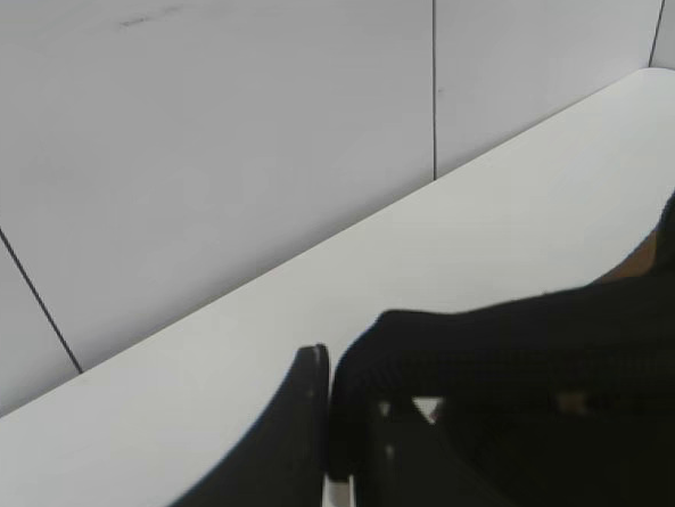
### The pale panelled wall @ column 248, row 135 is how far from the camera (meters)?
Depth: 0.416 metres.

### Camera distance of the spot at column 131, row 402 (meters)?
Somewhere near 0.374 metres.

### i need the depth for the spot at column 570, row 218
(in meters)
Estimated at 0.484 metres.

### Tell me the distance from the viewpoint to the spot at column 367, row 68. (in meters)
The camera is 0.455 metres from the spot at column 367, row 68.

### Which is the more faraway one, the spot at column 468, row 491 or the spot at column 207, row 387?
The spot at column 207, row 387, I'd say.

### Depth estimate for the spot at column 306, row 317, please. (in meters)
Around 0.421 metres.

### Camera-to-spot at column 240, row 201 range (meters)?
Roughly 0.439 metres.

